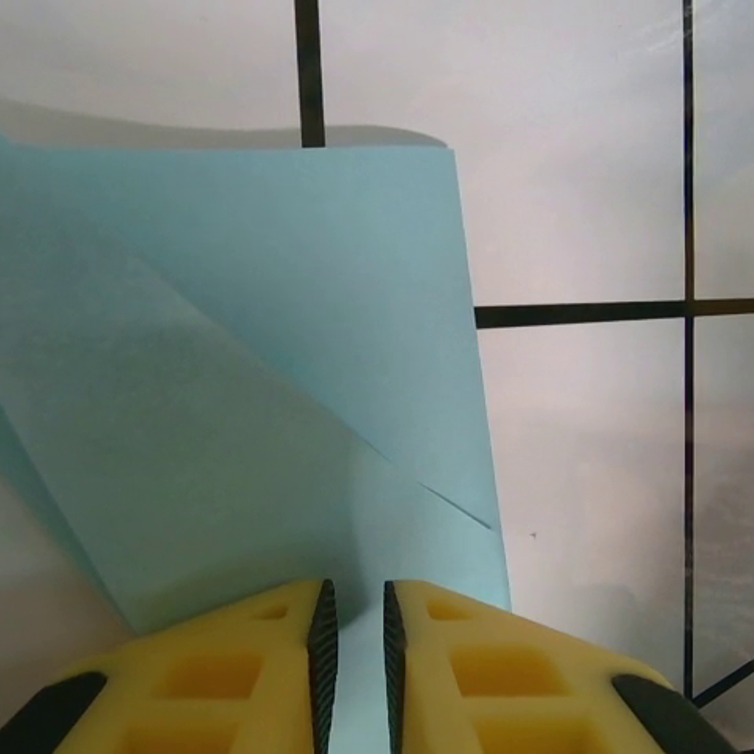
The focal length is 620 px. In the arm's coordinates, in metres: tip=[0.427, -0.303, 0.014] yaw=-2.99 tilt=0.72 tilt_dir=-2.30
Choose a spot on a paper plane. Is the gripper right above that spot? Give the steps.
Paper plane: pixel (244, 409)
Where the gripper would land: (342, 597)
Gap right in the image ~ -0.016 m
Gap up in the image ~ 0.031 m
Image right, in the arm's axes = (cos(yaw), sin(yaw)) = (cos(-2.99), sin(-2.99)) = (-0.989, -0.151)
Image up, in the arm's axes = (-sin(yaw), cos(yaw)) = (0.151, -0.989)
Move = gap right * image right + gap up * image up = -0.016 * (-0.989, -0.151) + 0.031 * (0.151, -0.989) = (0.021, -0.028) m
New position = tip + move = (0.427, -0.303) + (0.021, -0.028) = (0.448, -0.331) m
Distance to move = sqrt(0.021**2 + (-0.028)**2) = 0.035 m
Lined up (within 0.02 m)? 0.035 >= 0.02, so no
